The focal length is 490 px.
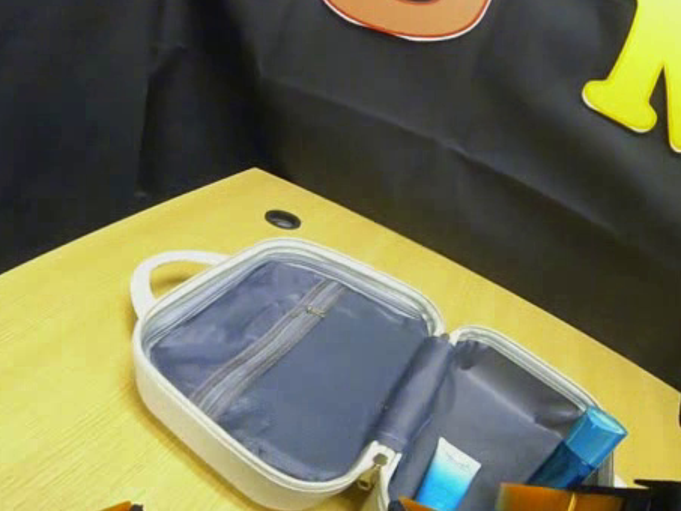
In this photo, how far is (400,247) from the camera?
2.292 ft

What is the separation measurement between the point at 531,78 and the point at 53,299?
0.651m

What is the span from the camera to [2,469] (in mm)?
226

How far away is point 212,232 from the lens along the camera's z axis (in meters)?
0.570

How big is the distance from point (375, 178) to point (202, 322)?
440 millimetres

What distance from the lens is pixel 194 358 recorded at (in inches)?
12.48

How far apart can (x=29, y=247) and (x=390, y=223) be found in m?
0.638

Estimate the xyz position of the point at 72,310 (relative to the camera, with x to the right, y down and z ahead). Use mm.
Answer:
(-240, 51, 378)

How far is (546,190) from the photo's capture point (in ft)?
2.042

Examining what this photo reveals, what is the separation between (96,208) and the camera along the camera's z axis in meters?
0.797

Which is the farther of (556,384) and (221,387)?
(556,384)

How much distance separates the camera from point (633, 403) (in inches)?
21.57

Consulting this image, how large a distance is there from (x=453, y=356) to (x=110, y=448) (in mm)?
296

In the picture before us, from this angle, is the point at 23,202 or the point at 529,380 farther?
the point at 23,202

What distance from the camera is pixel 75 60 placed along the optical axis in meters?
0.634

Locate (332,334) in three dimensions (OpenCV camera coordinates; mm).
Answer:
(-6, 75, 393)

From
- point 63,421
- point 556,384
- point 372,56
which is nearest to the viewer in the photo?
point 63,421

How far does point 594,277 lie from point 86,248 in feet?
2.203

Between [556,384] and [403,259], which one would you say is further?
[403,259]

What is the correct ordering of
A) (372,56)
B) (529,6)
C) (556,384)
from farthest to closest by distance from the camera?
(372,56) → (529,6) → (556,384)

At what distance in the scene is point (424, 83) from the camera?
2.090 feet

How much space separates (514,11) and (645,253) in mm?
418

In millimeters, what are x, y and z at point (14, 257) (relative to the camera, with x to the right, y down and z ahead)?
(-586, -13, 719)
